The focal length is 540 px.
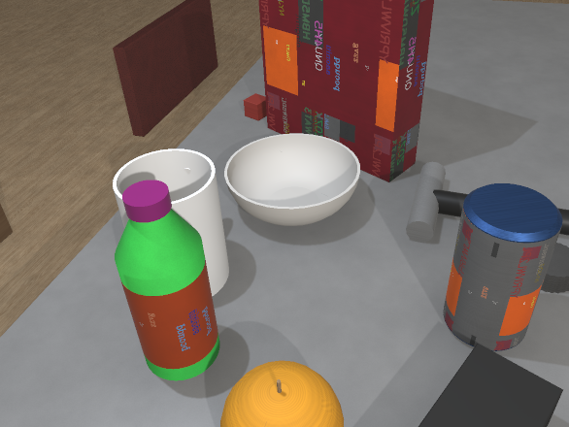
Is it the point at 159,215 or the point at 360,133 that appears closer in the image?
the point at 159,215

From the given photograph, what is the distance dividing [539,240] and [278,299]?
0.225m

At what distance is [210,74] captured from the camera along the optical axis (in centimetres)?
260.5

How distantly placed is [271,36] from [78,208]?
52.84 inches

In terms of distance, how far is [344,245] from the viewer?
1.771ft

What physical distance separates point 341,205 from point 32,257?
4.407ft

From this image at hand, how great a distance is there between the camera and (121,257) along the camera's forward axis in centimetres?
36.3

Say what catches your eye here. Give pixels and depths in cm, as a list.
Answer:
- box [347, 23]: 55.1 cm
- bottle [166, 284]: 36.1 cm
- can [499, 264]: 37.5 cm

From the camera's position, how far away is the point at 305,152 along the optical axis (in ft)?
2.051

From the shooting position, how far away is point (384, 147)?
599mm

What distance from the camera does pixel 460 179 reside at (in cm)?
62.0

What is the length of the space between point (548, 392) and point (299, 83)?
16.75 inches

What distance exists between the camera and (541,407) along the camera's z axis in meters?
0.352

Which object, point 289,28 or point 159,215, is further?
point 289,28

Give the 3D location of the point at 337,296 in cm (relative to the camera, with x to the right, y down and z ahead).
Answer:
(4.7, 7.4, 48.6)

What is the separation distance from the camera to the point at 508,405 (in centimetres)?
35.4

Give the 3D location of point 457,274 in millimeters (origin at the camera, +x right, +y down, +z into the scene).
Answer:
(132, 46, 413)
